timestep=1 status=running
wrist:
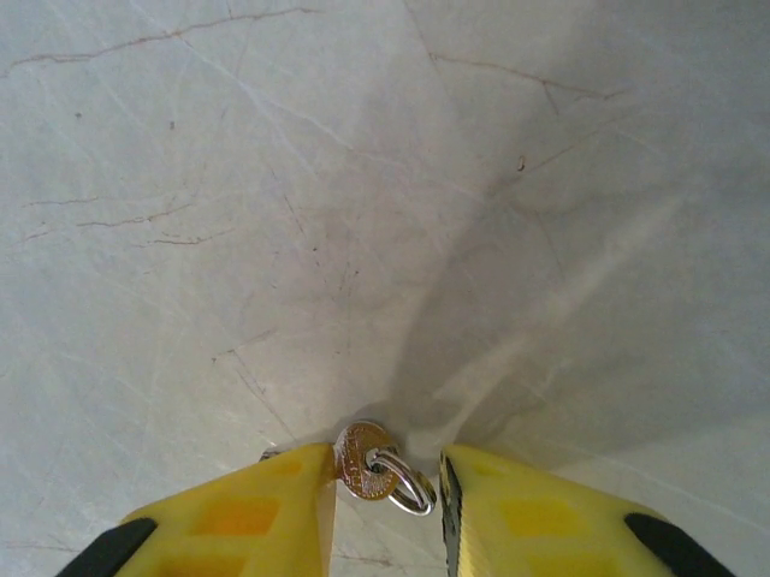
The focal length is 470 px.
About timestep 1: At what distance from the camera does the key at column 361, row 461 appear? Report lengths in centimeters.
Approximately 9.3 cm.
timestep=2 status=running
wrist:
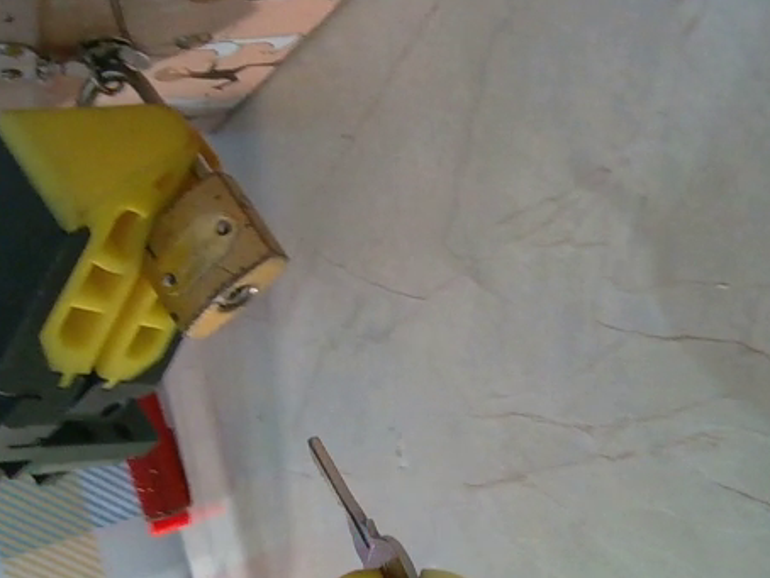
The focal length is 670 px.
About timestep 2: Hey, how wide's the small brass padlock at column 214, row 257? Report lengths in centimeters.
Somewhere near 2.9 cm.
